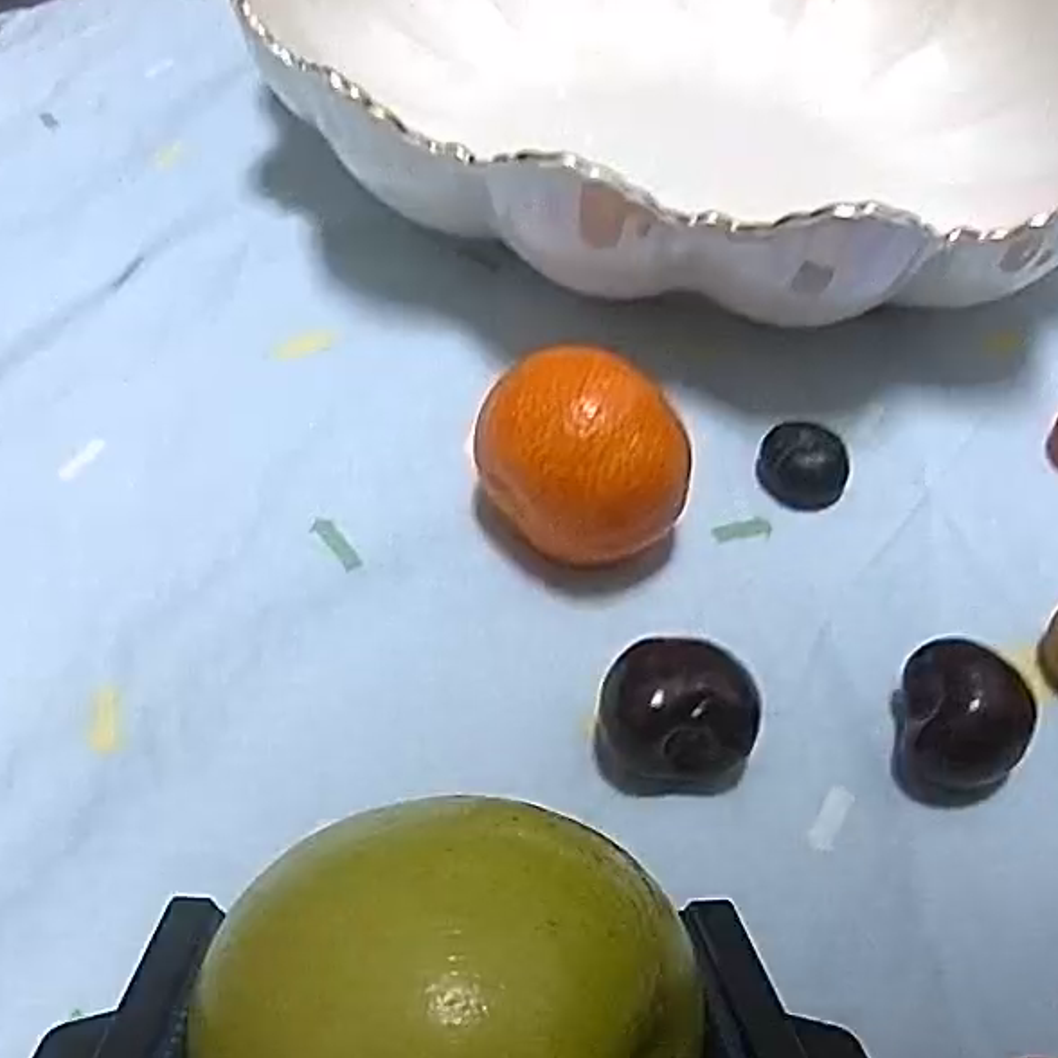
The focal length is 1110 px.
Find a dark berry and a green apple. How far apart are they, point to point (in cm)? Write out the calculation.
Dark berry: pixel (675, 709), depth: about 19.1 cm
Green apple: pixel (445, 1017), depth: about 8.0 cm
Offset in the image plane: about 4.4 cm
Depth offset = 19.1 - 8.0 = 11.1 cm
Distance = sqrt(offset in the image plane^2 + depth offset^2) = sqrt(4.4^2 + 11.1^2) = 11.9 cm
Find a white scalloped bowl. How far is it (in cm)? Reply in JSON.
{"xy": [754, 92], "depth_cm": 34.4}
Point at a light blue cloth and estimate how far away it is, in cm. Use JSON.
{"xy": [76, 564], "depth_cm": 23.3}
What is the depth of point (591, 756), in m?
0.21
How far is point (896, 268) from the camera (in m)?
0.22
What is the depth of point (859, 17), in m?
0.35
